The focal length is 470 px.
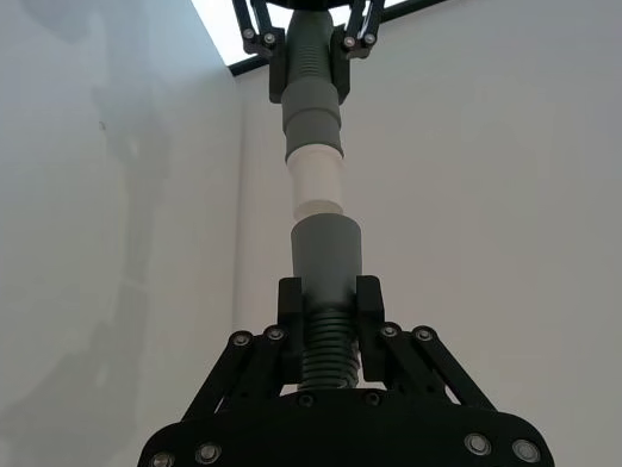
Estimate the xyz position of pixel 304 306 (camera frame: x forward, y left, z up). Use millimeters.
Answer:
(165, 2, -26)

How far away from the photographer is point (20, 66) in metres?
0.295

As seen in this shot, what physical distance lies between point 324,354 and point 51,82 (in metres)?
0.282

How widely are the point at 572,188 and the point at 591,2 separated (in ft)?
0.927

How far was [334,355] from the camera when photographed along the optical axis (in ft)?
0.511

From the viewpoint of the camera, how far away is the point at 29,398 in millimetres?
244

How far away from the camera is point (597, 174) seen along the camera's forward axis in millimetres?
507

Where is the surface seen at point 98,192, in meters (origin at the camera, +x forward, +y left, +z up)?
(0.334, 0.152, 0.029)

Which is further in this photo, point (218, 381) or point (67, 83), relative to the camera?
point (67, 83)

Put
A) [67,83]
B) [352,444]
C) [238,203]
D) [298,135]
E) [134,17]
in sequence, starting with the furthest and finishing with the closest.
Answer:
[238,203], [134,17], [67,83], [298,135], [352,444]

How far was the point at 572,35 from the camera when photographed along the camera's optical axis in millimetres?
596

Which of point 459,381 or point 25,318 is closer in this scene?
point 459,381

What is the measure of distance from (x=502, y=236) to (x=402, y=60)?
0.319 m

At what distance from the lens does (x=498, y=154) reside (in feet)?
1.842

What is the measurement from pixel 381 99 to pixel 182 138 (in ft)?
1.036

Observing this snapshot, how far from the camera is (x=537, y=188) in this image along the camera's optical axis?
52.4cm

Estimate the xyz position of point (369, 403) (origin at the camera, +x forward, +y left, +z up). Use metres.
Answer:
(0.117, -0.015, -0.042)

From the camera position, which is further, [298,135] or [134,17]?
[134,17]

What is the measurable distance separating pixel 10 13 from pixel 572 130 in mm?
554

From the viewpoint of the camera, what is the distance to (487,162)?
0.562 metres

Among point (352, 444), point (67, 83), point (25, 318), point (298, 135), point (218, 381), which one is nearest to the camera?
point (352, 444)

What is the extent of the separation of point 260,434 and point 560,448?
396 millimetres

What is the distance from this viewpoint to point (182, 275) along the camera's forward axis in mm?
408
